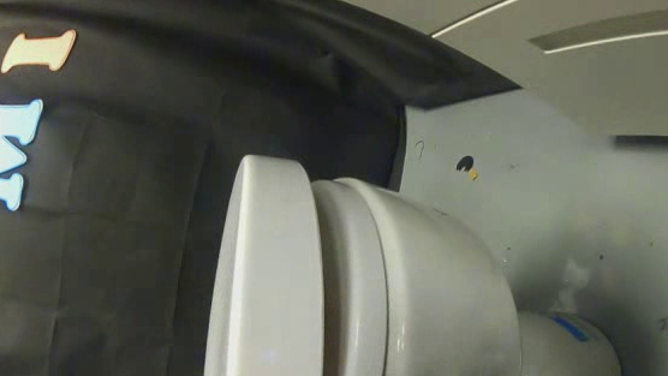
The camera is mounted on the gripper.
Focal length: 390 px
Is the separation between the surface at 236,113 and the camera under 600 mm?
No.
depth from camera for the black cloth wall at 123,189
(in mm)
940
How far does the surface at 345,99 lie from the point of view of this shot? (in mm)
1100
